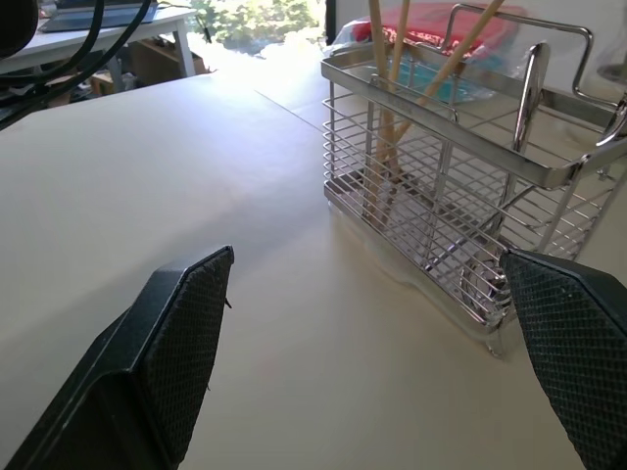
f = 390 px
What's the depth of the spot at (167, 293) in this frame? 7.1 centimetres.
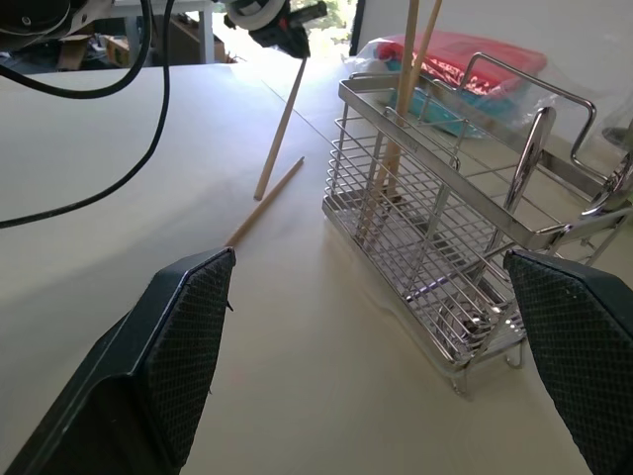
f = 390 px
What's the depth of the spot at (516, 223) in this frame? 19.0 centimetres.
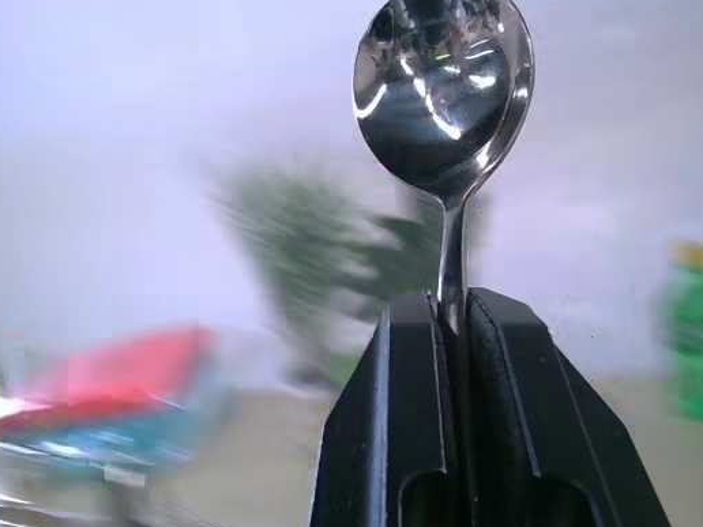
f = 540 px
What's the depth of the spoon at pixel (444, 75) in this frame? 11.1 centimetres.
